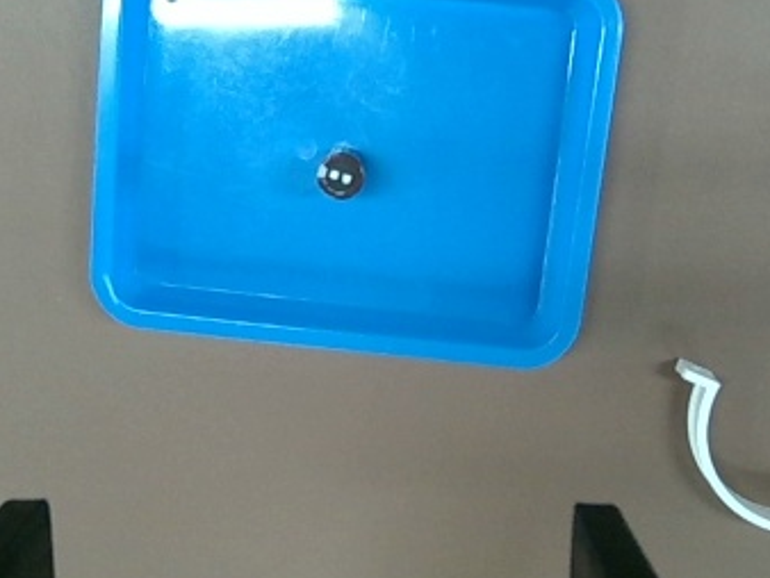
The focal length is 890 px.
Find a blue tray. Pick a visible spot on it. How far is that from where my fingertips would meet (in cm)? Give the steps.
Where the fingertips would meet: pixel (311, 554), depth ≈ 16.4 cm
Blue tray: pixel (260, 62), depth ≈ 59.8 cm
Ahead = object depth - fingertip depth = 59.8 - 16.4 = 43.4 cm
Right of the fingertips ≈ -6.2 cm
Down from the fingertips ≈ -17.0 cm
Straight-line distance = √(ahead² + right² + down²) = √(43.4² + (-6.2)² + (-17.0)²) = 47.0 cm
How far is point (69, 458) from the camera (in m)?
0.654
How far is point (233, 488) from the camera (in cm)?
65.3
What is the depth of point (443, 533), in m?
0.654
